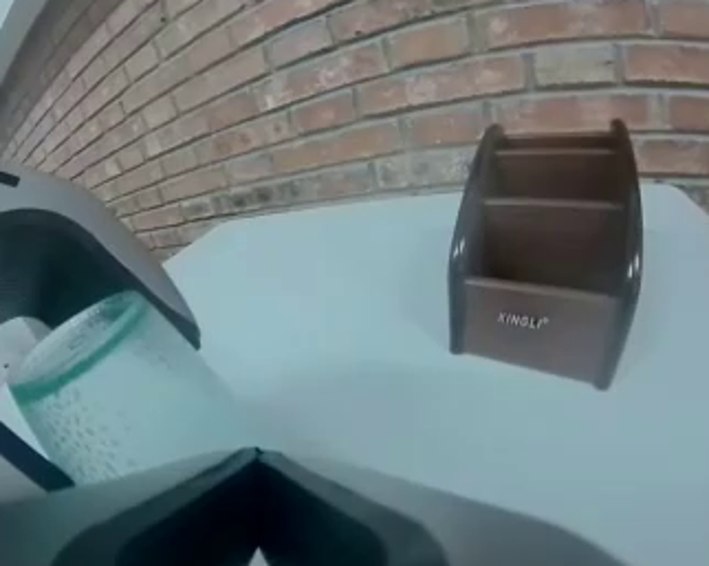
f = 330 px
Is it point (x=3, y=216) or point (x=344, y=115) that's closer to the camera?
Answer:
point (x=3, y=216)
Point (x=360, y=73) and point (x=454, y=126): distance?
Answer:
6.1 inches
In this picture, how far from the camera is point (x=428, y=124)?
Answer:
18.5 inches
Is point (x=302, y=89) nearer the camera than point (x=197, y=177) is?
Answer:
yep
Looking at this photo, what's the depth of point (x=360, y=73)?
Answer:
18.0 inches
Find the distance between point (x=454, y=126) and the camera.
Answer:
18.1 inches
